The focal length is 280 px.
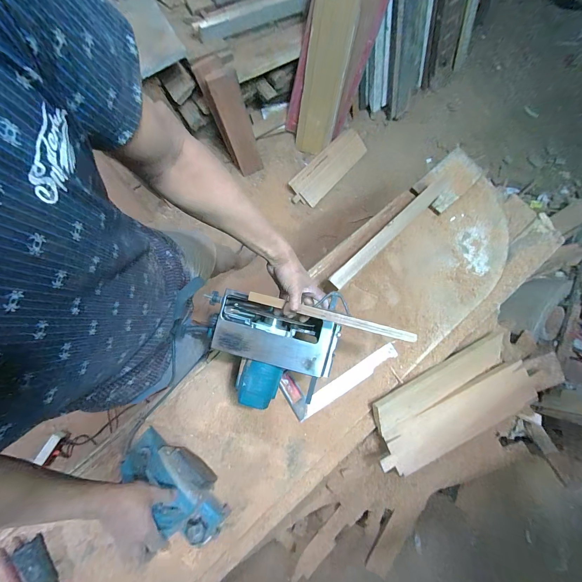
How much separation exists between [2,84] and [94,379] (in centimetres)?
25.2

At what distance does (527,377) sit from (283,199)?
4.188 ft

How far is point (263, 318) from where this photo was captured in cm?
60.3

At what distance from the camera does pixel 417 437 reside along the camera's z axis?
0.728 m

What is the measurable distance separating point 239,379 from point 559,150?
6.709 feet

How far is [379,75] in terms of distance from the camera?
54.29 inches

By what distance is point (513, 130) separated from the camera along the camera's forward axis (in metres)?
1.601

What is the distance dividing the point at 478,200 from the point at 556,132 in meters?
1.287

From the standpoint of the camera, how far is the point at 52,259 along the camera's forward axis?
8.07 inches

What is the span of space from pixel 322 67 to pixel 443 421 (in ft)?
5.293

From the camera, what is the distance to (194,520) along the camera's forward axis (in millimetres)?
589

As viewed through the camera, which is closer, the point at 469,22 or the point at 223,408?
the point at 223,408

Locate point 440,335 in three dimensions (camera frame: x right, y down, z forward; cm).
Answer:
(40.4, 11.9, 75.2)

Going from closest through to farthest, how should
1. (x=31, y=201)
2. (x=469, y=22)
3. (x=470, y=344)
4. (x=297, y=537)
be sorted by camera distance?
(x=31, y=201), (x=470, y=344), (x=297, y=537), (x=469, y=22)

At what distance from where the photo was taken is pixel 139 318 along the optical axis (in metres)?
0.350

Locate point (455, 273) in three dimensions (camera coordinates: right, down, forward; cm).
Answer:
(46.3, -5.0, 78.4)

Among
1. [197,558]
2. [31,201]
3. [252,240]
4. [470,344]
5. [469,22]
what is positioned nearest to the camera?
[31,201]

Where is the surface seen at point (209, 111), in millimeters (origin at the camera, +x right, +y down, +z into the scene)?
(-396, -866, 1346)

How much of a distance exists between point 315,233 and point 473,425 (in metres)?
1.074

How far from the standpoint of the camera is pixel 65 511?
39.7 centimetres

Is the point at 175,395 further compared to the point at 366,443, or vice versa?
the point at 366,443

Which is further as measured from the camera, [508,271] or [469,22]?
[469,22]

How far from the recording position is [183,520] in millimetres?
560
